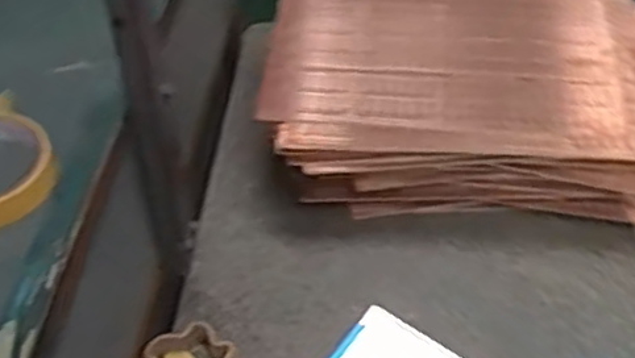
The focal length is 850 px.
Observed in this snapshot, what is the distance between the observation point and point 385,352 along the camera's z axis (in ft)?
2.319

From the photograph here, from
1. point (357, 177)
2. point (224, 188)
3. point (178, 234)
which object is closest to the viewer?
point (178, 234)

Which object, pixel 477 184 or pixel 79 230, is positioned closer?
pixel 79 230

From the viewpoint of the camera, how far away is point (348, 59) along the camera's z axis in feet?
2.670

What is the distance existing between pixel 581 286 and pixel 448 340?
0.132 meters

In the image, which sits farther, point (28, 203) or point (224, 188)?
point (224, 188)

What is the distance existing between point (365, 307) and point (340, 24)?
0.967 feet

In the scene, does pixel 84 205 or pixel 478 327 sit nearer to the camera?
pixel 84 205

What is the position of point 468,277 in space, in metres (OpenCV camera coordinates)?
(0.136, 0.088, 0.769)

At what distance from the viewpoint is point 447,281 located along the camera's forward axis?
769mm

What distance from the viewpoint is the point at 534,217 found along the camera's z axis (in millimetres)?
806

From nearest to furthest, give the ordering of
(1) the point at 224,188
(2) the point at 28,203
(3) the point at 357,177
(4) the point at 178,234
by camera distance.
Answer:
1. (2) the point at 28,203
2. (4) the point at 178,234
3. (3) the point at 357,177
4. (1) the point at 224,188

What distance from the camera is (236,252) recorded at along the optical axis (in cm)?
78.1

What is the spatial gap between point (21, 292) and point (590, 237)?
20.80 inches

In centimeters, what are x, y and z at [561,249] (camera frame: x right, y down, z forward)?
(22.2, 6.4, 78.4)

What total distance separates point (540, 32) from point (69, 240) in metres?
0.535

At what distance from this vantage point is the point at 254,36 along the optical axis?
1020mm

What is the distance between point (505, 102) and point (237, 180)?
27.4cm

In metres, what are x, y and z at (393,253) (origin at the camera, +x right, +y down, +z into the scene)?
(0.070, 0.069, 0.787)

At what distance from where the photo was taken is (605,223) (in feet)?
2.642

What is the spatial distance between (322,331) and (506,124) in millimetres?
245

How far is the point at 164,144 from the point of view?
633 millimetres

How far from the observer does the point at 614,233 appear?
0.799m
